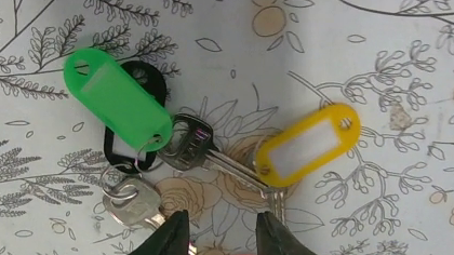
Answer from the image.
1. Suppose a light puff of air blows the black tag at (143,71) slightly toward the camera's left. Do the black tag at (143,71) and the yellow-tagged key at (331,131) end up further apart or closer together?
further apart
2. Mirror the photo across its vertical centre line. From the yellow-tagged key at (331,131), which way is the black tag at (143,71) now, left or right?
right
